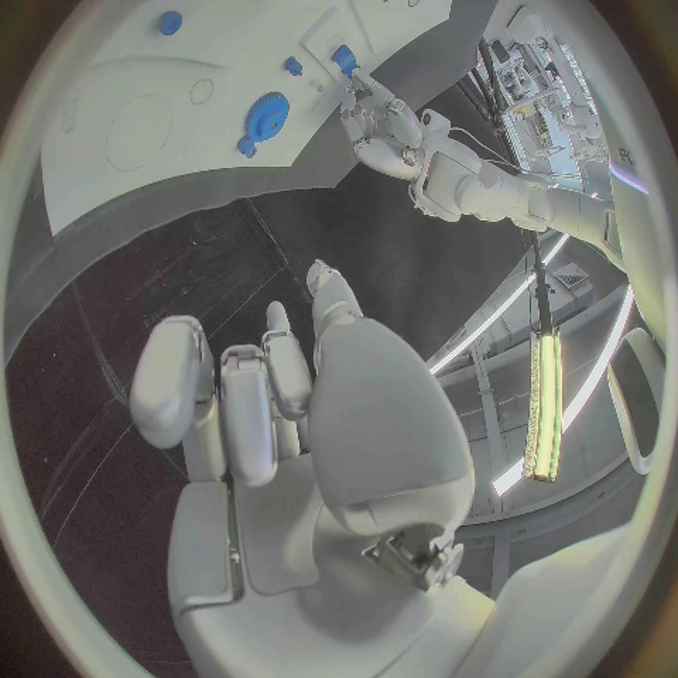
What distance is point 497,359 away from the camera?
207.2 cm

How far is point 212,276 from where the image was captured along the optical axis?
2.168 feet

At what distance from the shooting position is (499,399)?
1.824 metres

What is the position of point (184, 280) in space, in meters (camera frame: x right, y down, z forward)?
(-0.556, -0.173, 0.575)

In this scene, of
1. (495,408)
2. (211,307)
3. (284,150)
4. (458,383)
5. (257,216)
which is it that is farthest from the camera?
(458,383)

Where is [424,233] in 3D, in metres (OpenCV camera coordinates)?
(0.394, -0.360, 0.723)

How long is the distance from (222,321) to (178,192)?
57.8 cm

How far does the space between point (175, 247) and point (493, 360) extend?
10.843ft

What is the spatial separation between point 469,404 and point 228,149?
9.548ft

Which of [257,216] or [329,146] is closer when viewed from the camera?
[329,146]

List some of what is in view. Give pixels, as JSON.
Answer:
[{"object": "disc", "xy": [266, 115]}, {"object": "board", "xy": [140, 127]}]

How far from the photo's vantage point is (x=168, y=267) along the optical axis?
52.9 centimetres

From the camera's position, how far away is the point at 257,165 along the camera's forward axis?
257 mm

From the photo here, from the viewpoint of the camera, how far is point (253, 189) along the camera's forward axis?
31.0 centimetres

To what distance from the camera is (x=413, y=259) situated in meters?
0.797

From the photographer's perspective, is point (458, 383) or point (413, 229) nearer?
point (413, 229)

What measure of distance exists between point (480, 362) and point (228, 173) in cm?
271.3

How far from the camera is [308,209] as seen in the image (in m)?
0.781
